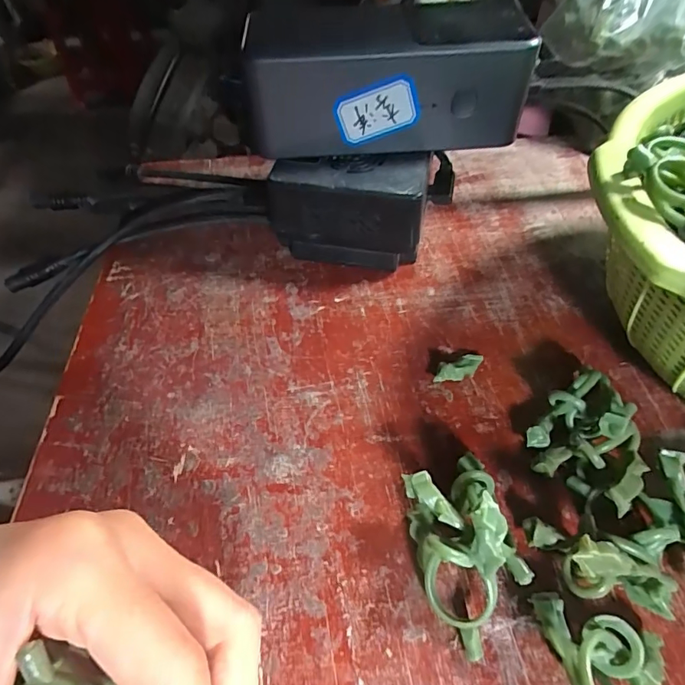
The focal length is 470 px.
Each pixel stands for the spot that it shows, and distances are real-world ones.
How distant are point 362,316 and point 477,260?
2.95 inches

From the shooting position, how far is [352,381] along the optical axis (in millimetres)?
212

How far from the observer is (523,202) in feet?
0.941

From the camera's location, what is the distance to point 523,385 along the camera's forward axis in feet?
0.681

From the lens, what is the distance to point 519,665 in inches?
5.78

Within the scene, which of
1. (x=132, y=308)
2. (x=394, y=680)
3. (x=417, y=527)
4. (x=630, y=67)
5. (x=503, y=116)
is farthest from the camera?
(x=630, y=67)

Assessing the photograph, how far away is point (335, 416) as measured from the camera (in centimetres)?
20.2

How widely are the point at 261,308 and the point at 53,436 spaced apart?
0.356 feet

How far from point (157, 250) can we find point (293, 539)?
18.0 centimetres

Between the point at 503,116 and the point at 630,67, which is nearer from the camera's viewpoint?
the point at 503,116

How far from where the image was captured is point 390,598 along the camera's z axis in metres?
0.159

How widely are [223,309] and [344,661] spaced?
162 millimetres

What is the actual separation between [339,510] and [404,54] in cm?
19.0

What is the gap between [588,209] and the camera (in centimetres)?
28.2

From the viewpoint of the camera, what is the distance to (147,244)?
0.882ft

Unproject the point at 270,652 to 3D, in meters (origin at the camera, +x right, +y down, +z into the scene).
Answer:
(-0.023, 0.100, 0.151)

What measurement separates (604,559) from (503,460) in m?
0.056

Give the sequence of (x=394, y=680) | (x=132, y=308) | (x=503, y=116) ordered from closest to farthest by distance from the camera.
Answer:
(x=394, y=680) < (x=503, y=116) < (x=132, y=308)

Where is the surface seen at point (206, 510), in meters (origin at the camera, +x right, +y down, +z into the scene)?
(-0.052, 0.064, 0.179)

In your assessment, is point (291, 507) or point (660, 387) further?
point (660, 387)

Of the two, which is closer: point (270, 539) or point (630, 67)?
point (270, 539)

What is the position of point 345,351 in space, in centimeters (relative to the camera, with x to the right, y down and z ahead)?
(0.1, 0.4, 22.3)

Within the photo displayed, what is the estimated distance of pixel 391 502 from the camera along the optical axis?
0.179m
